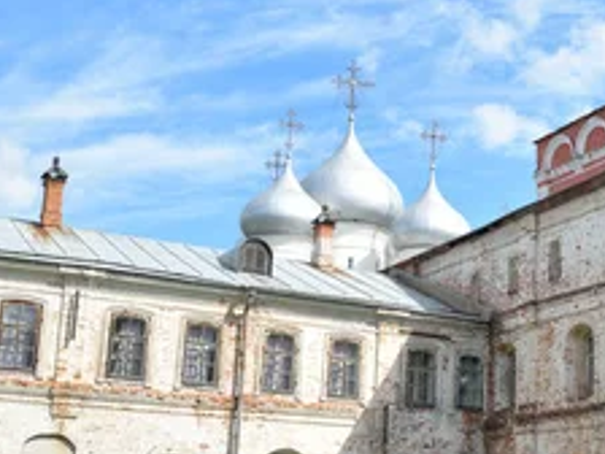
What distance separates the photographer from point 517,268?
26.4m

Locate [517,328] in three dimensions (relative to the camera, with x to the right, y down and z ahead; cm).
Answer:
(486, 230, 2596)

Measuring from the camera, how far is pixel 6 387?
75.7 ft

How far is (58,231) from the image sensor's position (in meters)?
26.0

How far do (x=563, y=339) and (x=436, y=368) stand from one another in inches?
146

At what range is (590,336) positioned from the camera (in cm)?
2373

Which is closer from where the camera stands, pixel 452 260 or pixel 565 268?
pixel 565 268

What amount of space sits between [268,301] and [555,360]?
632cm

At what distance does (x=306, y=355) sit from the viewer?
2579cm

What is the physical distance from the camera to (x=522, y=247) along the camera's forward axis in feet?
85.9

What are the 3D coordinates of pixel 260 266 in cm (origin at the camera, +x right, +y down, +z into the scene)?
(-93, 90, 2698)

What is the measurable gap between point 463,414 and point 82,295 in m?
9.05

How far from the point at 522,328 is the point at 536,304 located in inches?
31.7

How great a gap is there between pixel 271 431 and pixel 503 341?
5761 millimetres

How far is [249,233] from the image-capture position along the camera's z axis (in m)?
40.0

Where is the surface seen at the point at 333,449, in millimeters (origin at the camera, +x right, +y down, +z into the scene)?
(698, 4853, 25387)

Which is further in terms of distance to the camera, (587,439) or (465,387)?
(465,387)

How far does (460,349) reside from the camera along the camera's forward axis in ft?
88.9

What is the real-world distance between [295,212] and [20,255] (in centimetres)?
1691

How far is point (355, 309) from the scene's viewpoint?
2630cm
